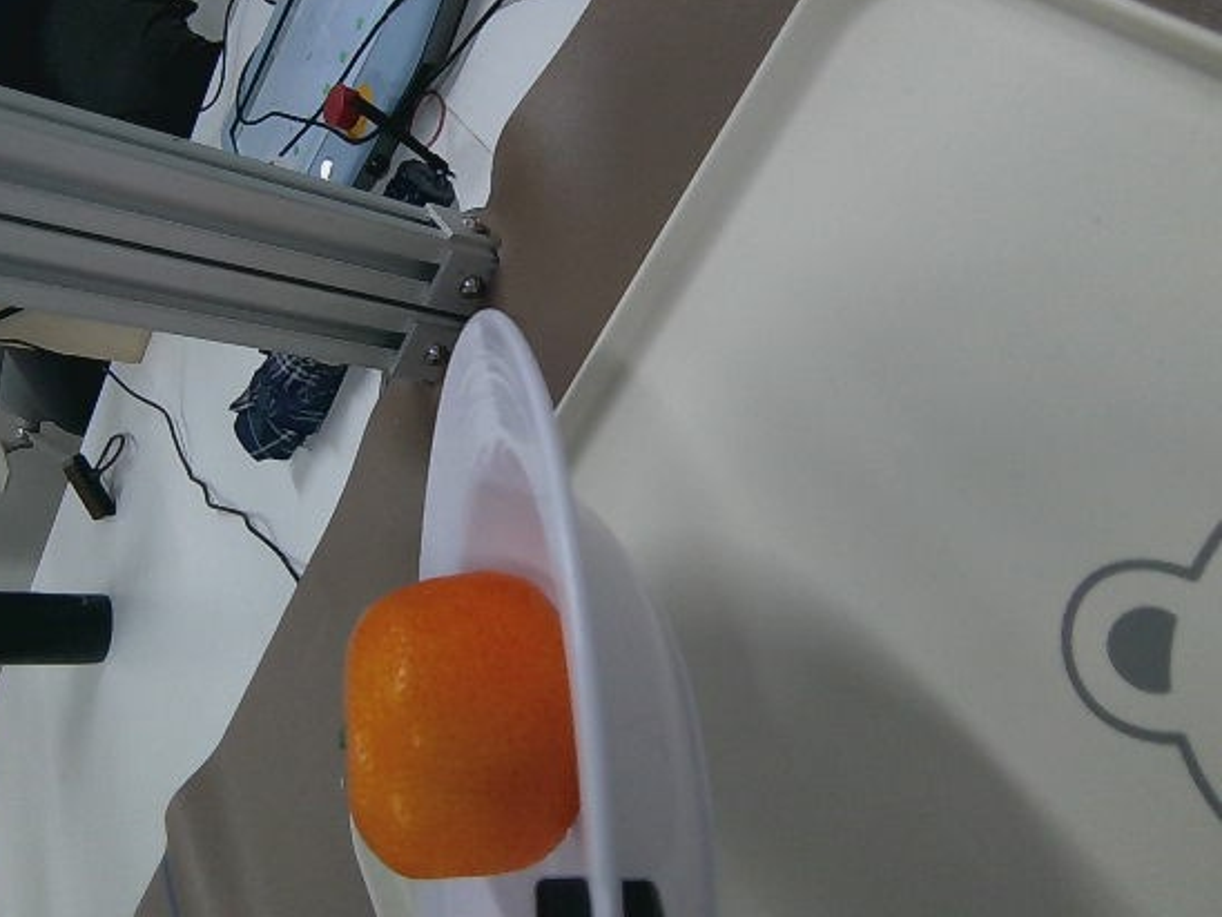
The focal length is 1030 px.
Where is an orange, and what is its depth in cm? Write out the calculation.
Pixel: (460, 761)
Edge pixels: (443, 579), (470, 875)
Apparent size = sqrt((470 - 443)^2 + (875 - 579)^2) = 297 px
Real size: about 5.4 cm
Depth = focal length * real size / apparent size = 1030 * 5.4 / 297 = 18.7 cm
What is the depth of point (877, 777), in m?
0.253
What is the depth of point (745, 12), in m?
0.324
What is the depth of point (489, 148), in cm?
63.1
